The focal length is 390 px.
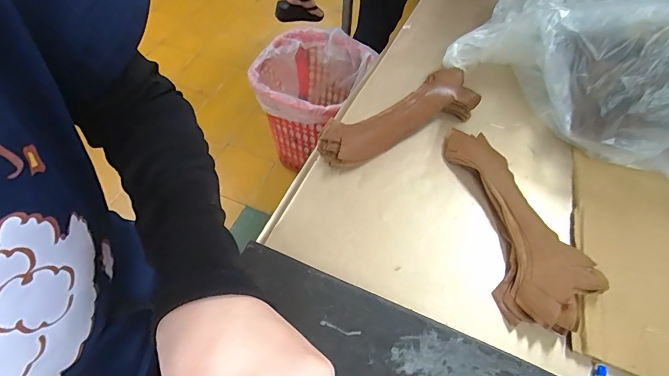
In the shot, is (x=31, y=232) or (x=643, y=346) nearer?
(x=31, y=232)

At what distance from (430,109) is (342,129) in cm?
11.5

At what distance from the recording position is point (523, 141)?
0.462 m

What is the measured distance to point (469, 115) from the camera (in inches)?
18.96

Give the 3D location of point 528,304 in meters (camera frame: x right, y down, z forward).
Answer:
(0.169, 0.102, 0.341)

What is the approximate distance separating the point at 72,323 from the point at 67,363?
2.9 cm

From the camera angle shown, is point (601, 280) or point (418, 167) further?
point (418, 167)

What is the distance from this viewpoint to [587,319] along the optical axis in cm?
34.1

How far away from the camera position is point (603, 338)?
33.2 cm

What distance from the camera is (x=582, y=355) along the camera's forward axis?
32.6cm

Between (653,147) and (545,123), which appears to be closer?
(653,147)

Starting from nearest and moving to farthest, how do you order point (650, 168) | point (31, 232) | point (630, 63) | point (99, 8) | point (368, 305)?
1. point (31, 232)
2. point (99, 8)
3. point (368, 305)
4. point (630, 63)
5. point (650, 168)

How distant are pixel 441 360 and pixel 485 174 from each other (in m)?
0.205

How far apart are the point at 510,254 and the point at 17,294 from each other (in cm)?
38.1

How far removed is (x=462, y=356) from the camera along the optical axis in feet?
0.999

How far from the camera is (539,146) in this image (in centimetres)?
45.9

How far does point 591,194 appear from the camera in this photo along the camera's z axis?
1.375ft

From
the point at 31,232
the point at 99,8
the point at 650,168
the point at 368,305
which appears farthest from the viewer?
the point at 650,168

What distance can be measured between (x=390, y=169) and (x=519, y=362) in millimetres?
222

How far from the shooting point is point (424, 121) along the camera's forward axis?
0.473m

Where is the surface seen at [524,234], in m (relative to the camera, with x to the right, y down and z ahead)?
(0.183, 0.045, 0.377)

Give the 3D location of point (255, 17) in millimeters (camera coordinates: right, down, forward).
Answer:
(-374, -809, 1857)

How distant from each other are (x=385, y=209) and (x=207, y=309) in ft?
0.879
